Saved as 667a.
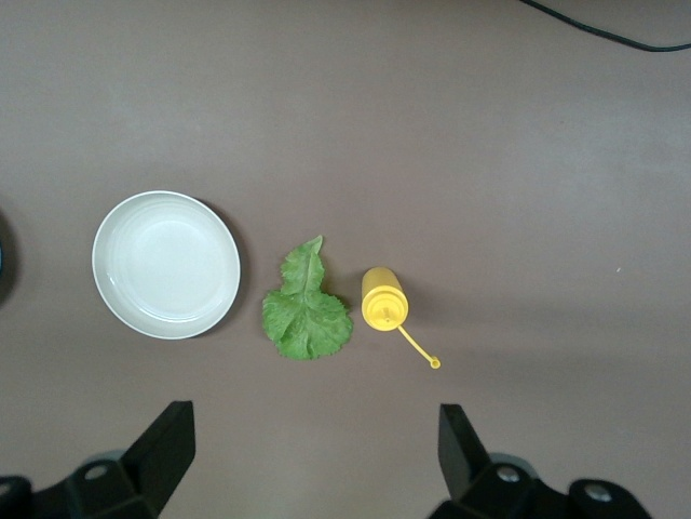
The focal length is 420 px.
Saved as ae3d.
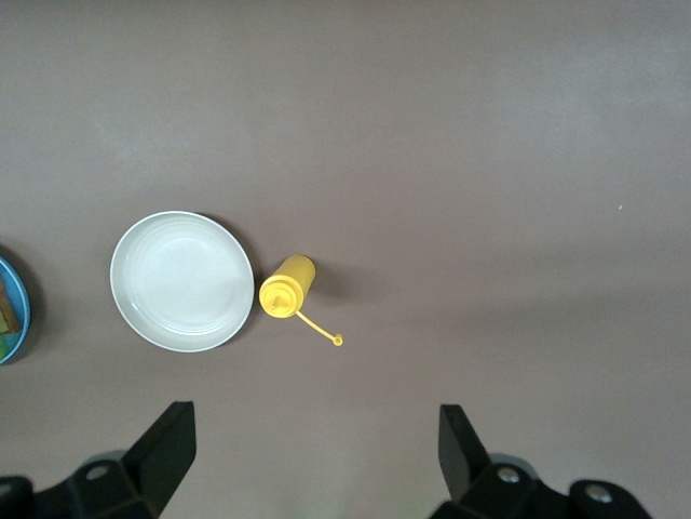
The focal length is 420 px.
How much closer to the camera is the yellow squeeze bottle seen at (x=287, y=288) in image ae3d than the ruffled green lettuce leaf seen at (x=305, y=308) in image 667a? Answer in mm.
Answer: 131 millimeters
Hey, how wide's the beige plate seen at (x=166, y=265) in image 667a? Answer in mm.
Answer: about 198 millimeters
